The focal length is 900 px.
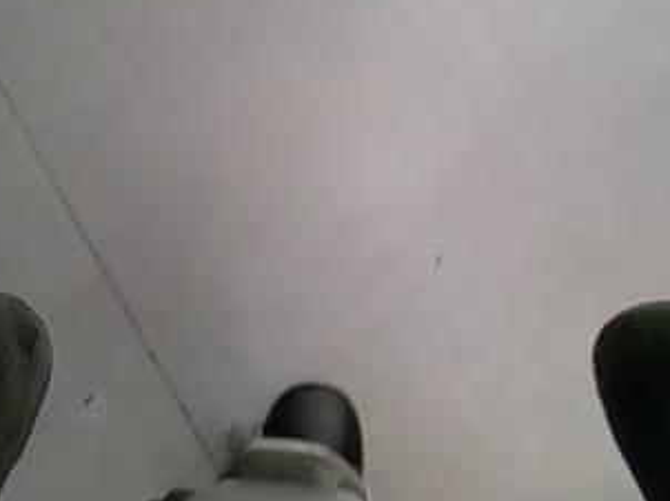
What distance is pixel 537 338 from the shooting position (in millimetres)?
620

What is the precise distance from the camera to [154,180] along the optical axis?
24.34 inches

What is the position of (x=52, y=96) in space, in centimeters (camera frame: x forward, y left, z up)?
(61.8, 20.0, 10.9)

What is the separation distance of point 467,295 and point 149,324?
0.219 meters

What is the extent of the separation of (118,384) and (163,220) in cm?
12.0

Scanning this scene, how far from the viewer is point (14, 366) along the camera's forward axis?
0.300 ft

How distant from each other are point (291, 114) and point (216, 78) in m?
0.058

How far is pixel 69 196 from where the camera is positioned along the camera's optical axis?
0.619m

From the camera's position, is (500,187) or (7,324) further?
(500,187)

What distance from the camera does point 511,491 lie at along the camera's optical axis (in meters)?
0.621

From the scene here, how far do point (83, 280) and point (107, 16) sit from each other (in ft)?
0.612

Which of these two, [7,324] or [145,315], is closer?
[7,324]

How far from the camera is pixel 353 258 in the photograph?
24.34 inches

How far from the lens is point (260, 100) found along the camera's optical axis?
2.024 feet

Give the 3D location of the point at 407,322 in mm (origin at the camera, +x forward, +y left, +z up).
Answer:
(619, -48, -49)

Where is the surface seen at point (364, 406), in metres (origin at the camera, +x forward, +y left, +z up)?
(0.620, -0.019, -0.107)

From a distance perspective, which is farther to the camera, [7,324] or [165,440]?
[165,440]

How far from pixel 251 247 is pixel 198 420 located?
0.126 m

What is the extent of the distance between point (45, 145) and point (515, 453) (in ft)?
1.275

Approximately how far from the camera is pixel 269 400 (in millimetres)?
620

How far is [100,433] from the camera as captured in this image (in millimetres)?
621
